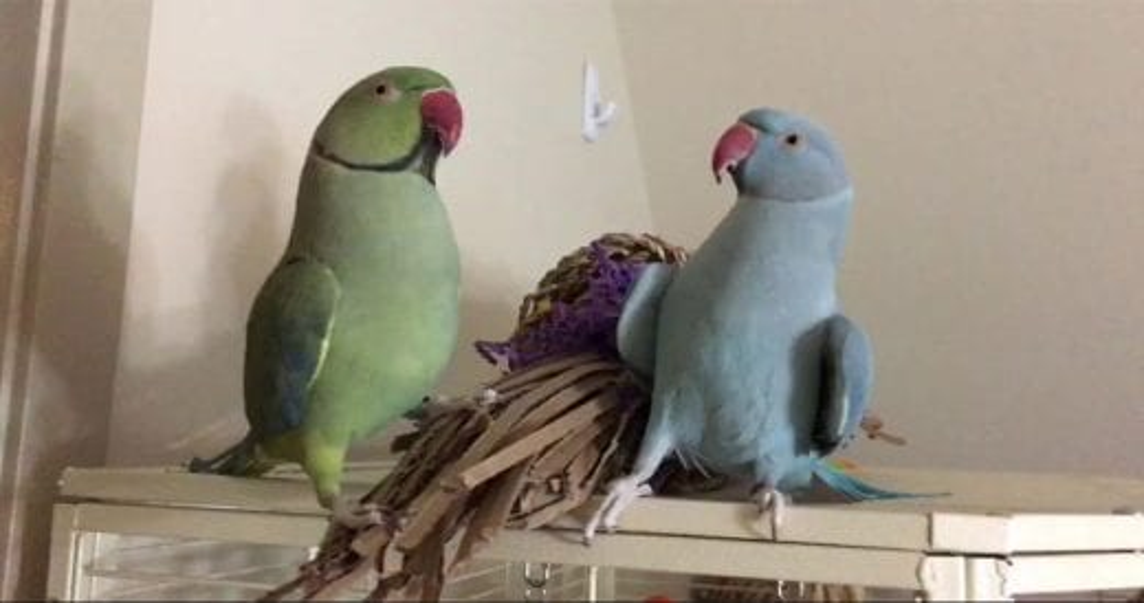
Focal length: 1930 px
**The blue parrot located at <753, 329> — how wide is it in reality in centimeters?**
9.7 centimetres

**Tell me how far into the scene the green parrot located at <353, 287> sits, measured from the camera. In centimeters, please.**
77.4 centimetres

**Planning a pinch grasp on the green parrot located at <353, 287>: how wide is it in centimeters?**
7.4 centimetres

**Estimate, in the real 3D scene, the distance from the blue parrot located at <753, 329> to the green parrot located at <353, 287>. In centimeters, please.**
16.1 centimetres

